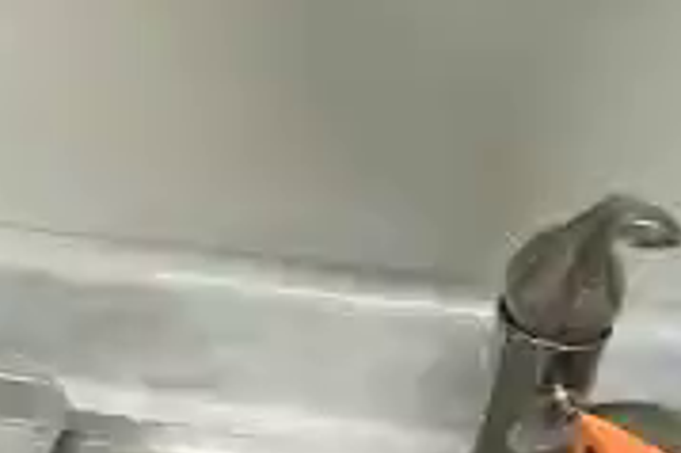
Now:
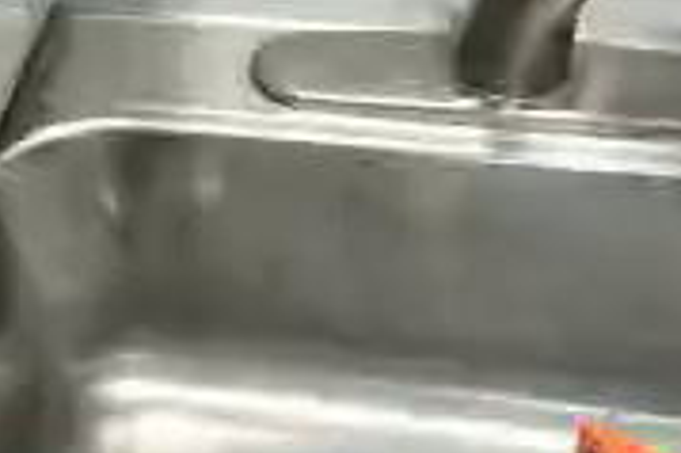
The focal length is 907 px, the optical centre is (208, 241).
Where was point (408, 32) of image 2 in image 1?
out of view
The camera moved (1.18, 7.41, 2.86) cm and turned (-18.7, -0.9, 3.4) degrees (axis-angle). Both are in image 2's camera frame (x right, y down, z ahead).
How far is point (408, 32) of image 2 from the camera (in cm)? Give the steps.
In image 1: out of view, so can't triangulate
Estimated depth ≈ 48.9 cm
